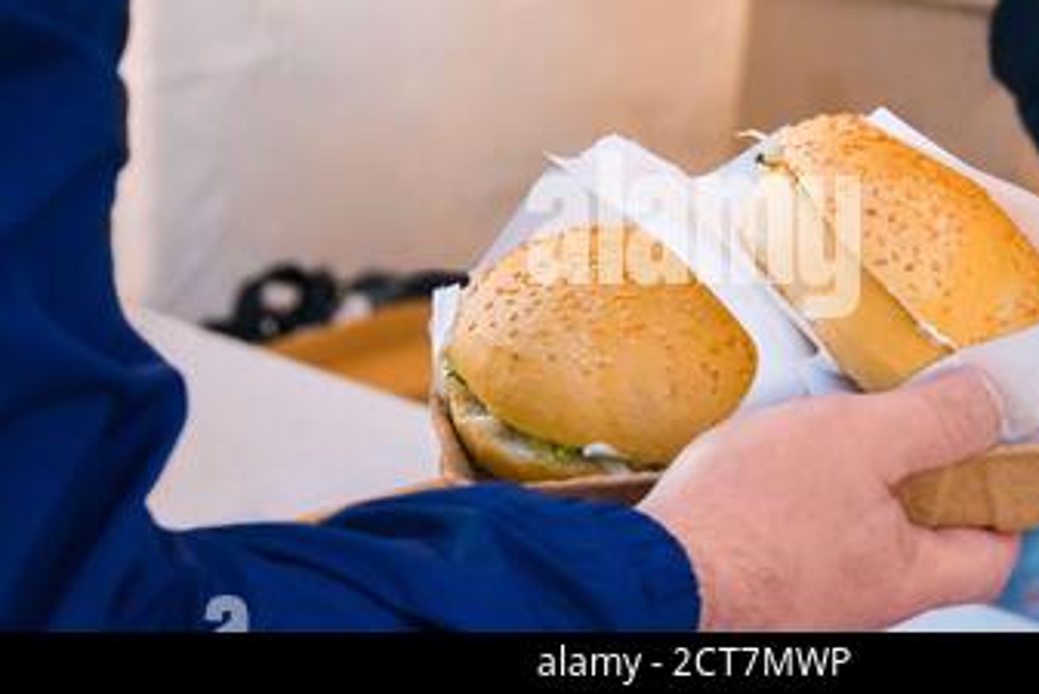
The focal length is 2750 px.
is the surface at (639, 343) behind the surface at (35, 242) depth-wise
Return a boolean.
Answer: true
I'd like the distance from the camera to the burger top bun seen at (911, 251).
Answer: 871 mm
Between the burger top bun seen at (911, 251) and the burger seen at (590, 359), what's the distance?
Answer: 108 mm
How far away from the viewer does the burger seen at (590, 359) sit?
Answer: 879 mm
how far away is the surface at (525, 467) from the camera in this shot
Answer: 881 mm
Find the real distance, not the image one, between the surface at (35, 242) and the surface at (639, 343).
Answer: 218 mm
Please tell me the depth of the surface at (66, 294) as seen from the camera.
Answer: 749 mm
